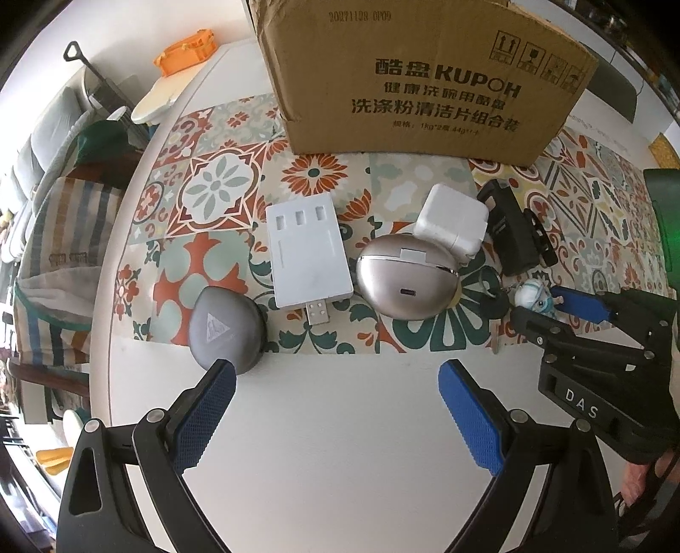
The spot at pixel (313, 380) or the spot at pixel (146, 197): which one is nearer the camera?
spot at pixel (313, 380)
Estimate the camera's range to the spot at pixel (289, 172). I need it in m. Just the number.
0.201
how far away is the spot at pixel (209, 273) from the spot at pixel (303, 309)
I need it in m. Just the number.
0.079
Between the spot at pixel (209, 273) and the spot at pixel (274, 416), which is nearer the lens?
spot at pixel (274, 416)
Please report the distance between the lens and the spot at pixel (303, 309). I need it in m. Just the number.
0.170
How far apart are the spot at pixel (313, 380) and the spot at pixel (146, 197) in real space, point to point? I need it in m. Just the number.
0.250
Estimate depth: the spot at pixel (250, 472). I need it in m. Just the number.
0.142
